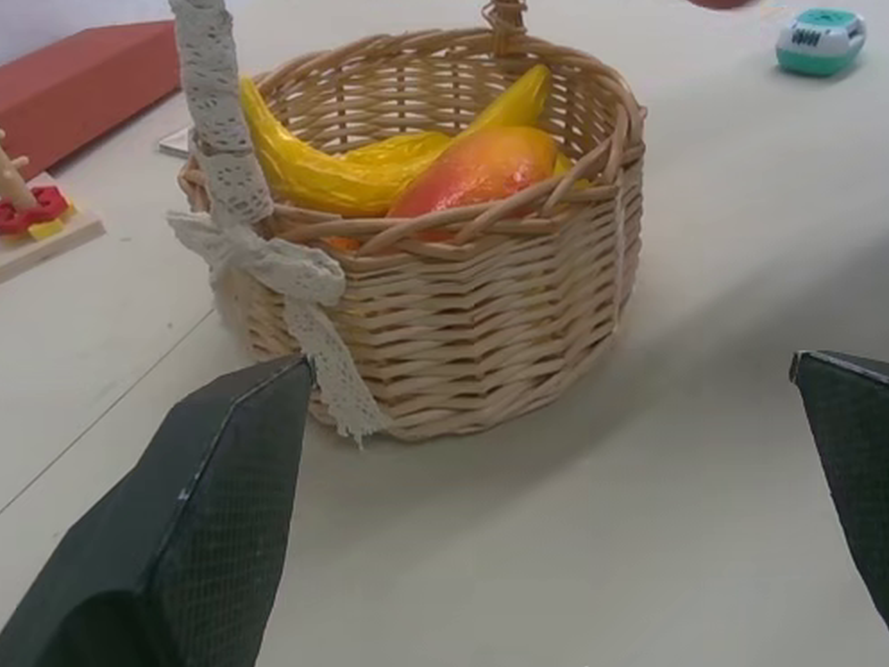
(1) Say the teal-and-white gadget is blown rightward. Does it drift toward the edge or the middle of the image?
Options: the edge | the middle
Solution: the edge
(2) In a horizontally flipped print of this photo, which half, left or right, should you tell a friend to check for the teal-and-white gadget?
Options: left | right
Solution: left
